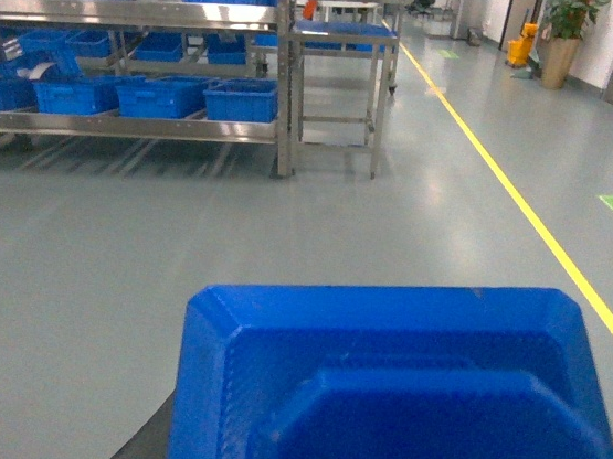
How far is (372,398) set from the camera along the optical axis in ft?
0.20

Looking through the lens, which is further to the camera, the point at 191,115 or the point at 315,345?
the point at 191,115

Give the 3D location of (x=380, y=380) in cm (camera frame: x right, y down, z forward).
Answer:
(1.1, 2.2, 6.4)

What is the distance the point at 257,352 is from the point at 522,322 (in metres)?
0.04

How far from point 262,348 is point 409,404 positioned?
0.03 meters

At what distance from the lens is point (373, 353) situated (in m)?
0.07

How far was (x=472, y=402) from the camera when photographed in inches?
2.34

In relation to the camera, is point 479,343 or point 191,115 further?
point 191,115

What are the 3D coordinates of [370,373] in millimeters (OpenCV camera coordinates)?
(9, 21, 66)

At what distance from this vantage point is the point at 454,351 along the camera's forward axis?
0.240ft

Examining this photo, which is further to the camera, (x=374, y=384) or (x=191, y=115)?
(x=191, y=115)

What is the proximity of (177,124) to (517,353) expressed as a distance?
2.42 m

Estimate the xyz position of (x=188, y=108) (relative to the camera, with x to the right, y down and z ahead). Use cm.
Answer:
(-65.1, -66.9, 248.4)

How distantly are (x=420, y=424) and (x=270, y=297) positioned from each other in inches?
1.30

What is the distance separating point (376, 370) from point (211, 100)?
7.780ft

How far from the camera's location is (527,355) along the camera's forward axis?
7.3 cm

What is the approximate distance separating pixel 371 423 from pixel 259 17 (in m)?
2.21

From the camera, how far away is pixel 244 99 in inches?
89.66

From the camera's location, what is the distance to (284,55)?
2.21 m

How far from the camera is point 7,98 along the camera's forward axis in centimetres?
236.8

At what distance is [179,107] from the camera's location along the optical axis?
2.37 m
